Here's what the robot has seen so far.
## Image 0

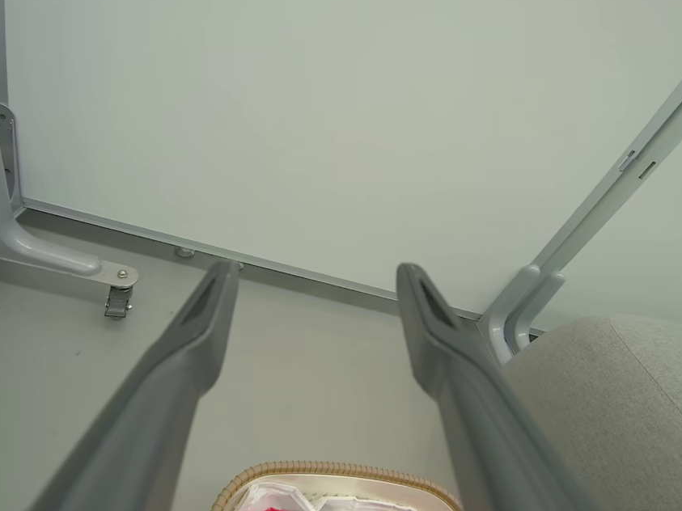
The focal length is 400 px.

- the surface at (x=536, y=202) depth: 29 inches.
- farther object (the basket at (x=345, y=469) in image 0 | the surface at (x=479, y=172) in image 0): The surface at (x=479, y=172) in image 0.
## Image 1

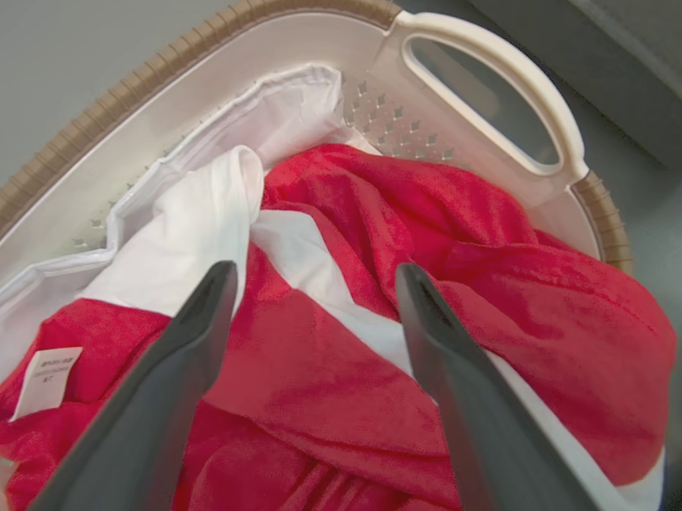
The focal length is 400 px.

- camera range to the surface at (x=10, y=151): 11 inches.
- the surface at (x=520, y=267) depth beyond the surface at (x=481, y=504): 5 inches.
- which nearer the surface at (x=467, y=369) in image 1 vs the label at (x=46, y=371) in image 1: The surface at (x=467, y=369) in image 1.
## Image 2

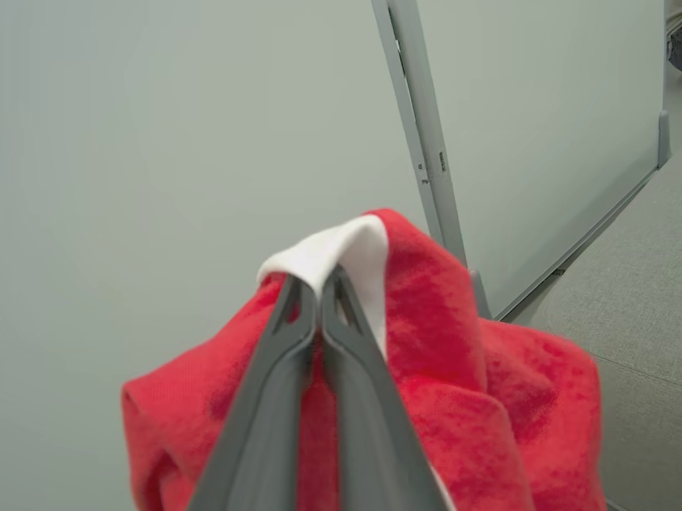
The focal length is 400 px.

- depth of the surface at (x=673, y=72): 79 inches.
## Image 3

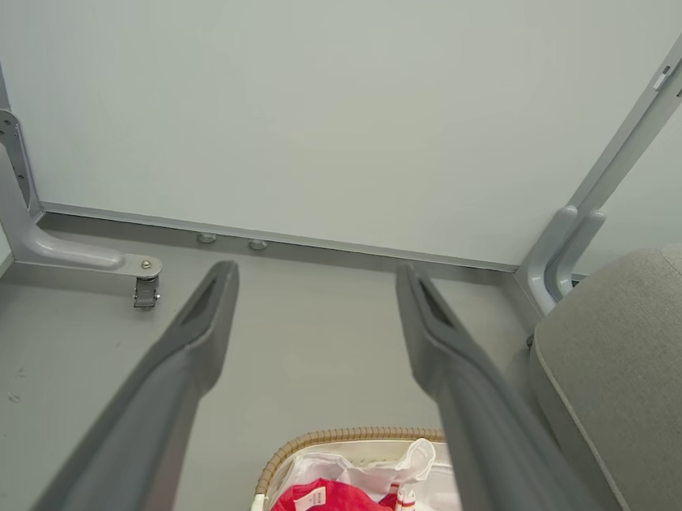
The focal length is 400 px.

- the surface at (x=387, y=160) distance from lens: 26 inches.
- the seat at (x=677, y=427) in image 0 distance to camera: 17 inches.
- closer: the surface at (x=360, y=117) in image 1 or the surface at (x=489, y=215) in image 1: The surface at (x=489, y=215) in image 1.
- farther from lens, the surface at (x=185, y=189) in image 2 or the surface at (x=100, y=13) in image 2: The surface at (x=185, y=189) in image 2.
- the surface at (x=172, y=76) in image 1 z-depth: 7 inches.
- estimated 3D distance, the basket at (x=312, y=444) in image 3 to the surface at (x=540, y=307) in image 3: 23 inches.
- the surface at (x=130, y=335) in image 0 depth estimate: 24 inches.
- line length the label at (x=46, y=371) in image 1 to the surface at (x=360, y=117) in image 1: 9 inches.
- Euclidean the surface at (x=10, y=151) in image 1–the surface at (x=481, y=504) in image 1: 15 inches.
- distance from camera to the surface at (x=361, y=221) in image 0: 28 inches.
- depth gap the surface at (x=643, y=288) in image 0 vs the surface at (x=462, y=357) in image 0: 33 inches.
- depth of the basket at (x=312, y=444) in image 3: 15 inches.
